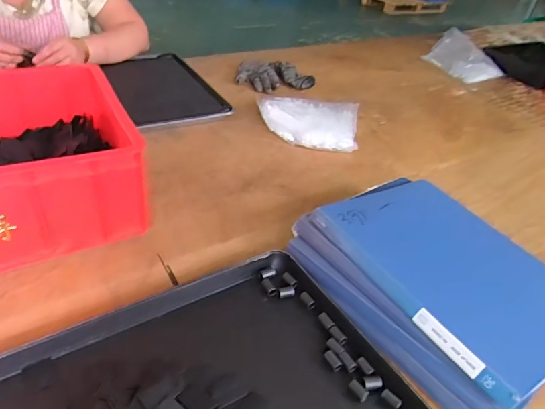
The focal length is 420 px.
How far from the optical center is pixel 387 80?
1183 millimetres

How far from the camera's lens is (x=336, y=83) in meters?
1.123

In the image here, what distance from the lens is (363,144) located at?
34.99 inches

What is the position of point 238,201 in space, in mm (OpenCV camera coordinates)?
(-55, -5, 688)

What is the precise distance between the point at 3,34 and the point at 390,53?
1.101 metres

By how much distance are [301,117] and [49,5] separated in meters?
0.675

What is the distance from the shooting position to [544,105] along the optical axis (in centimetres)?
115.2

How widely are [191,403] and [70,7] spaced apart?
1.000 metres

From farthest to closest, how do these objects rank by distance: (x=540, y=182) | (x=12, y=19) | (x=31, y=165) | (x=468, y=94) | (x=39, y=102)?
(x=468, y=94)
(x=12, y=19)
(x=540, y=182)
(x=39, y=102)
(x=31, y=165)

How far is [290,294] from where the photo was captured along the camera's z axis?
53.1 cm

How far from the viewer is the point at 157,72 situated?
3.398ft

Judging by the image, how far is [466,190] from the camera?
773 millimetres

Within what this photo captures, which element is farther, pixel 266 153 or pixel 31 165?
pixel 266 153

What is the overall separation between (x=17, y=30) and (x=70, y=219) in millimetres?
716

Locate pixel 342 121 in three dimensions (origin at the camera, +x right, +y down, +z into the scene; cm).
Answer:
(14.8, -17.6, 88.5)

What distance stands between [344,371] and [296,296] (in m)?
0.112

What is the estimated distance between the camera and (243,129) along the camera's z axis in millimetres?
857

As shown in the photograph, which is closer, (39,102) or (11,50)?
(39,102)

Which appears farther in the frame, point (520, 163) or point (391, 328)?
point (520, 163)

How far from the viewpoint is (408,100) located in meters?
1.077

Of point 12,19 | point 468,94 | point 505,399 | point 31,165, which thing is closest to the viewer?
point 505,399

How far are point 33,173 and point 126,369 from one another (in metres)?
0.238

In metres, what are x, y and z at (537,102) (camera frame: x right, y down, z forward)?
(0.741, -0.285, 1.161)
